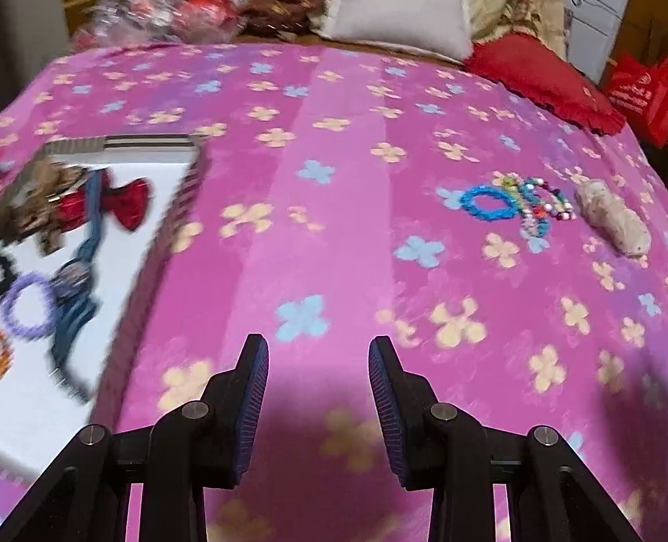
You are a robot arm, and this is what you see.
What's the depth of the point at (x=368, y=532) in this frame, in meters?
0.159 m

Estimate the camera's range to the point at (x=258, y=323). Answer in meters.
0.235 m

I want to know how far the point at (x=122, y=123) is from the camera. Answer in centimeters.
38.2 cm

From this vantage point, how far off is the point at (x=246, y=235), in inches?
11.1 in

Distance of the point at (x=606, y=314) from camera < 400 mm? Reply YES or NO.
YES

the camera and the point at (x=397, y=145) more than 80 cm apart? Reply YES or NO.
NO

